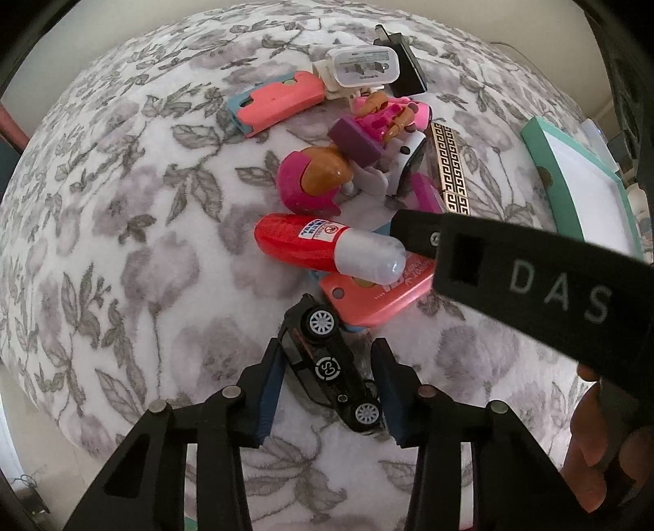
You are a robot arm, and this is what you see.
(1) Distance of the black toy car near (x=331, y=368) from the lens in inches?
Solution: Estimated at 4.0 inches.
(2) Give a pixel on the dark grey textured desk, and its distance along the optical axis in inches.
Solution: I don't see any dark grey textured desk in this image.
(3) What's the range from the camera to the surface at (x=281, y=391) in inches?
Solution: About 4.9 inches.
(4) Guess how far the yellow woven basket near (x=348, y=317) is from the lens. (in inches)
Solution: I can't tell, because I don't see any yellow woven basket.
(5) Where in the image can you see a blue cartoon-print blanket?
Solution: I can't answer that: there isn't a blue cartoon-print blanket in the photo.
